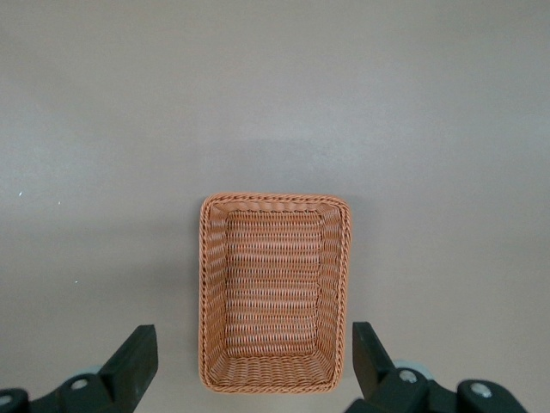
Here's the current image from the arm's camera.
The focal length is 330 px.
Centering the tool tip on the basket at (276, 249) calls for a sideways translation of 0.5 inches to the right.
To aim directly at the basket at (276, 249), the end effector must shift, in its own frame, down.
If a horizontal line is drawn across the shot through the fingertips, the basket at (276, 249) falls above it.
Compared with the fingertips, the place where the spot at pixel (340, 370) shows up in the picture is lower.
